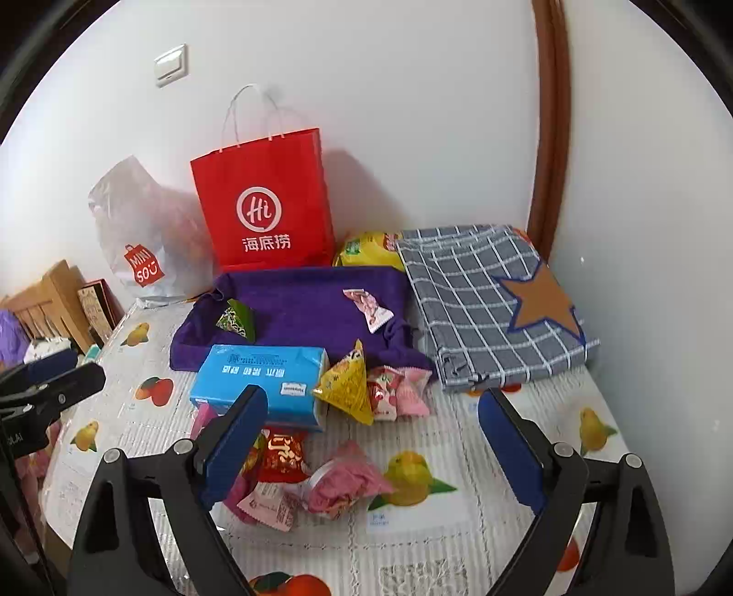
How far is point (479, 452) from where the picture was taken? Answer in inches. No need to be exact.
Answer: 10 inches.
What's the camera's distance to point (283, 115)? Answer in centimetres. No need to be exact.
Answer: 43 centimetres.
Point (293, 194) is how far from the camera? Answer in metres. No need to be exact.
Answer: 0.42 metres.
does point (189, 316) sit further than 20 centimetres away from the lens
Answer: Yes.
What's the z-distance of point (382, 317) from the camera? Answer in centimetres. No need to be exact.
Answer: 39 centimetres.
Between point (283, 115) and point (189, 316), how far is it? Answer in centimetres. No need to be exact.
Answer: 41 centimetres.
